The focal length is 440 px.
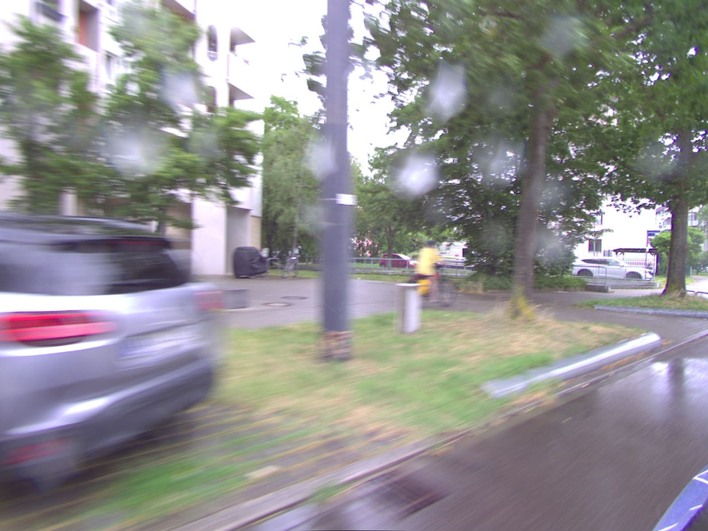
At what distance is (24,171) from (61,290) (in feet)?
34.8

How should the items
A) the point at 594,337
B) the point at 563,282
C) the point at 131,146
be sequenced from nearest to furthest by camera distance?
1. the point at 594,337
2. the point at 131,146
3. the point at 563,282

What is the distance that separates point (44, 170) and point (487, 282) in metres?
14.0

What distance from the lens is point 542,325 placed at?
24.3 feet

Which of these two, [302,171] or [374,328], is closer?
[374,328]

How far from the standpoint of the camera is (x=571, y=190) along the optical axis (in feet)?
54.5

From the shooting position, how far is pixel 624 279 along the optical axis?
27337 millimetres

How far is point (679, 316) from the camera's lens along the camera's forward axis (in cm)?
1213

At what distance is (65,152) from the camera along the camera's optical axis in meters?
9.56

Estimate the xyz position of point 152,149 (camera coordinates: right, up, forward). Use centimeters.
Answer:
(-432, 239, 941)

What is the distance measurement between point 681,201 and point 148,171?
1616cm

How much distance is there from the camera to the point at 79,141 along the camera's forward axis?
9.91 meters

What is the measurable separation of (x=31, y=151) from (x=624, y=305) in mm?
16395

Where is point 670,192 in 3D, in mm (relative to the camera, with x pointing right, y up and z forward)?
(11331, 2527, 15639)

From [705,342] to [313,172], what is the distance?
1609 centimetres

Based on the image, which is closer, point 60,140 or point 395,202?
point 60,140

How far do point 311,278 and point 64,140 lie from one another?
11.1 metres

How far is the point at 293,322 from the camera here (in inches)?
301

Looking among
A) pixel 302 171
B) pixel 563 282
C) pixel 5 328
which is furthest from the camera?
pixel 302 171

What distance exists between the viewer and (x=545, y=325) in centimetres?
745

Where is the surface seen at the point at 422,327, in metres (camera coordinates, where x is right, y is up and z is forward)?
(1.15, -0.99, 7.32)

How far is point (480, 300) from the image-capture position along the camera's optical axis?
1318cm

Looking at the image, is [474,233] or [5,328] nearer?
[5,328]
